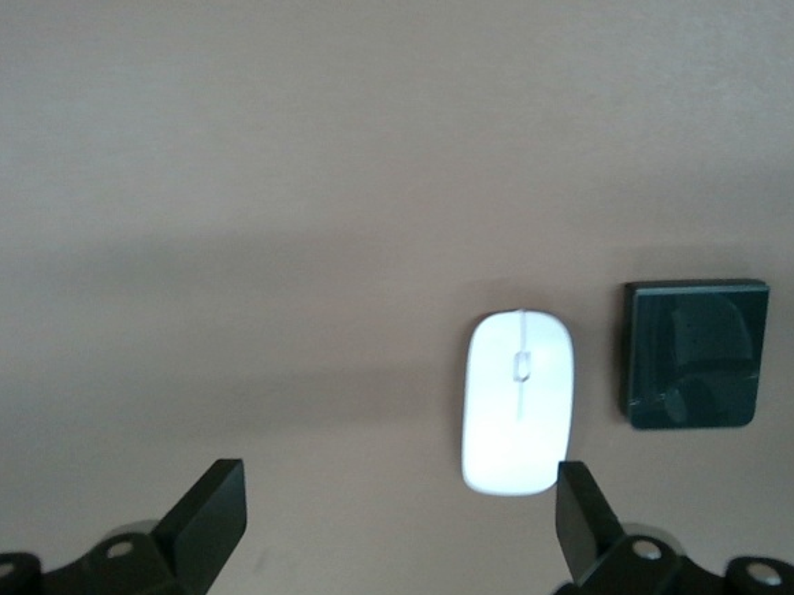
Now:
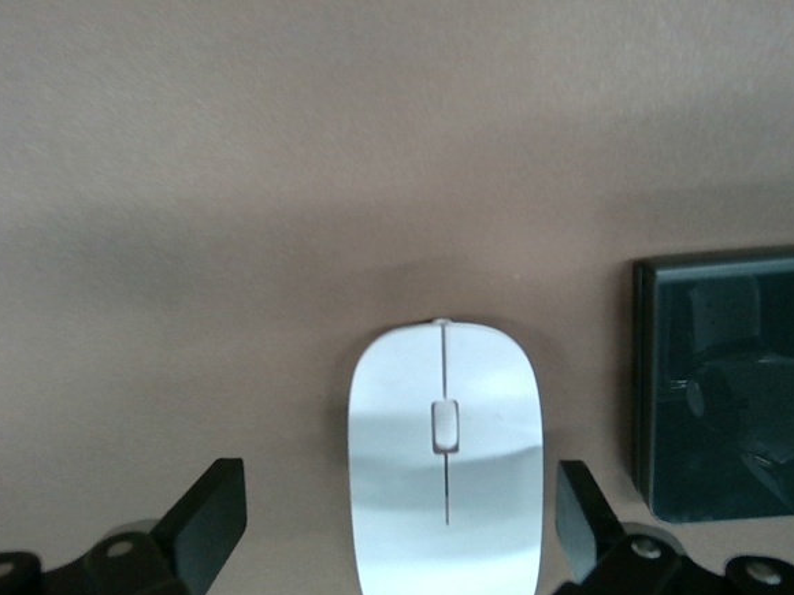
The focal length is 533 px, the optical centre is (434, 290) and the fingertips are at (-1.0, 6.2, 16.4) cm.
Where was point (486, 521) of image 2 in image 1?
[540, 421]
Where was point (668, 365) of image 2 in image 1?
[643, 341]
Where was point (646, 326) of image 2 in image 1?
[631, 319]
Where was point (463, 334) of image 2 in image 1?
[533, 317]
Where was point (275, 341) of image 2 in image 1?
[427, 315]
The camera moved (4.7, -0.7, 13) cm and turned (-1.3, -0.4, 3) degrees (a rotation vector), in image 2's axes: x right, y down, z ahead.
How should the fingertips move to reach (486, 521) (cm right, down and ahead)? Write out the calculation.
Match in image 1: (540, 421)
Lens distortion: small
Corrected for the turn = (540, 421) rotated by (1.3, 0.4, -3) degrees = (550, 403)
Shift in y = 403 - 521 = -118 px
Pixels from centre = 403 - 290 = 113 px
Depth = (focal length * move down - pixels from centre * move ahead) / shift = (533 * (-0.7) - 113 * 13) / (-118) = (-373.1 - 1469) / (-118) = -1842.1 / (-118) = 15.6 cm
Right of the camera = (x - centre x) * depth / focal length = (486 - 434) * 15.6 / 533 = 1.5 cm
Down from the camera = (y - centre y) * depth / focal length = (521 - 290) * 15.6 / 533 = 6.8 cm
From the fingertips = (right, down, depth) - fingertips = (1.5, 6.8, 15.6) - (-1.0, 6.2, 16.4) = (2.5, 0.6, -0.8) cm
Would closing now pinch that exact spot? maybe
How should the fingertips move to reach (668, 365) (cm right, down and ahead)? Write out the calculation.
Match in image 1: (643, 341)
Lens distortion: small
Corrected for the turn = (643, 341) rotated by (1.3, 0.4, -3) degrees = (649, 318)
Shift in y = 318 - 365 = -47 px
Pixels from centre = 318 - 290 = 28 px
Depth = (focal length * move down - pixels from centre * move ahead) / shift = (533 * (-0.7) - 28 * 13) / (-47) = (-373.1 - 364) / (-47) = -737.1 / (-47) = 15.7 cm
Right of the camera = (x - centre x) * depth / focal length = (668 - 434) * 15.7 / 533 = 6.9 cm
Down from the camera = (y - centre y) * depth / focal length = (365 - 290) * 15.7 / 533 = 2.2 cm
From the fingertips = (right, down, depth) - fingertips = (6.9, 2.2, 15.7) - (-1.0, 6.2, 16.4) = (7.9, -4.0, -0.7) cm
Would closing now pinch that exact spot? no
